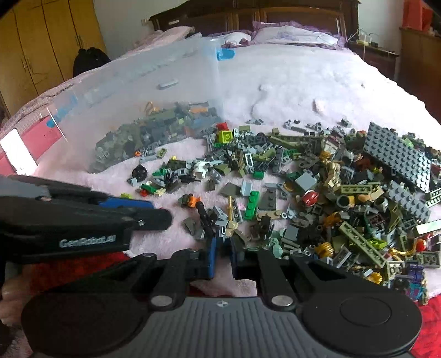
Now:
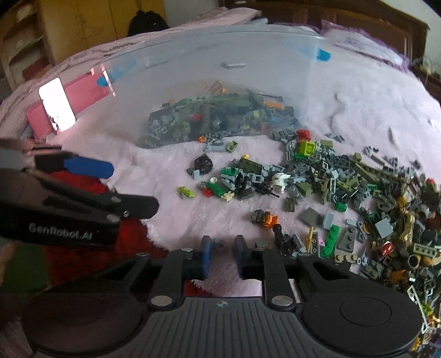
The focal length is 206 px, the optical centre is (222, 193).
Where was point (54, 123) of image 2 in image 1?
[19, 173]
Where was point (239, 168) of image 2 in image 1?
[167, 168]
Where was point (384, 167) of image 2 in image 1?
[305, 133]
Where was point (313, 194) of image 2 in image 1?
[232, 172]
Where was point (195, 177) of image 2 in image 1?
[134, 184]
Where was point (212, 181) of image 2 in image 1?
[148, 184]
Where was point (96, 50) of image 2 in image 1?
[44, 96]
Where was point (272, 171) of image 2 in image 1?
[194, 163]
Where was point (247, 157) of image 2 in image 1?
[175, 158]
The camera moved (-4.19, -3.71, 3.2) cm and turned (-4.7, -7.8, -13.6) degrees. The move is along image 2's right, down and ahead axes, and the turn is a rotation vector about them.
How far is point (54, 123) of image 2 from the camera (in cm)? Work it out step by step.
Same point in image 1: (19, 173)
Lens distortion: too large to triangulate
Depth by eye: about 41.5 cm
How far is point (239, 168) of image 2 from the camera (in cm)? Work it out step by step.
Same point in image 1: (167, 168)
Lens distortion: small
With the camera's turn undone = (167, 168) rotated by (4.7, 7.8, 13.6) degrees = (205, 143)
Parallax in x = 205 - 239 = -34 px
Pixels from centre = 205 - 222 = -17 px
Depth = (focal length * move right - pixels from centre * move ahead) / parallax = (206 * (-4.19) - (-17) * 3.2) / (-34) = (-863.14 - (-54.4)) / (-34) = -808.74 / (-34) = 23.8 cm
